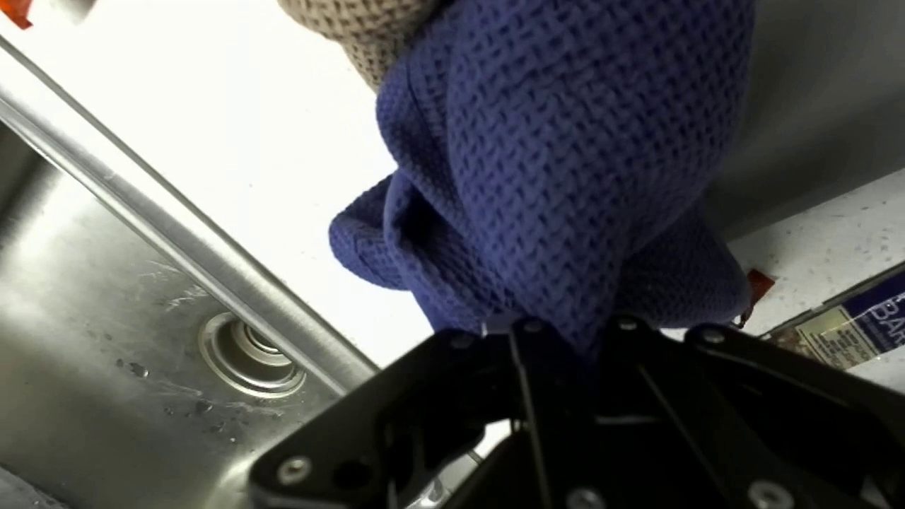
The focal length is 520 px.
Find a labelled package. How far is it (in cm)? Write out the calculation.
Pixel: (848, 326)
Edge pixels: (832, 299), (863, 361)
Apparent size = sqrt((863 - 832)^2 + (361 - 299)^2) = 69 px
Actual size: about 3.4 cm
Depth = focal length * actual size / apparent size = 520 * 3.4 / 69 = 25.6 cm
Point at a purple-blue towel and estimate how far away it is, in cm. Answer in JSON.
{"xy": [565, 155], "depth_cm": 12.3}
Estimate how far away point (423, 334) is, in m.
0.317
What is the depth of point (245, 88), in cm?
25.5
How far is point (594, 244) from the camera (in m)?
0.125
